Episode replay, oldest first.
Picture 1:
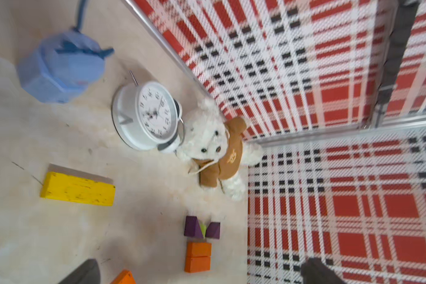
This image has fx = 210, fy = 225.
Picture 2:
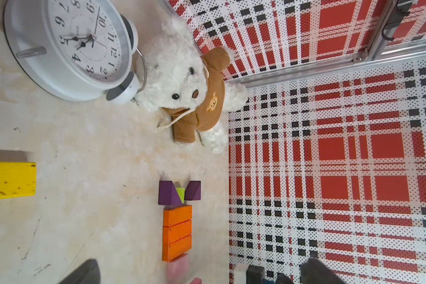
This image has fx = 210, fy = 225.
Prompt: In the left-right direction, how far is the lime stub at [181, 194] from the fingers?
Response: Roughly 3.7 centimetres left.

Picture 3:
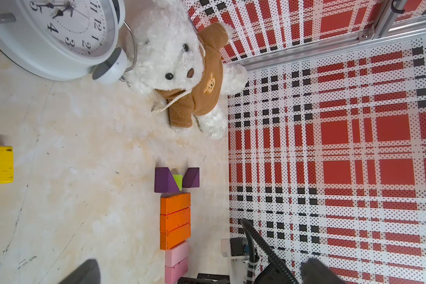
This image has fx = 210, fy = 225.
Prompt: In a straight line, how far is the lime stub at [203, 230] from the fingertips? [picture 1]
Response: roughly 43.5 centimetres

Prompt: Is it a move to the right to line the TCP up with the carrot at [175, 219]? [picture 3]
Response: no

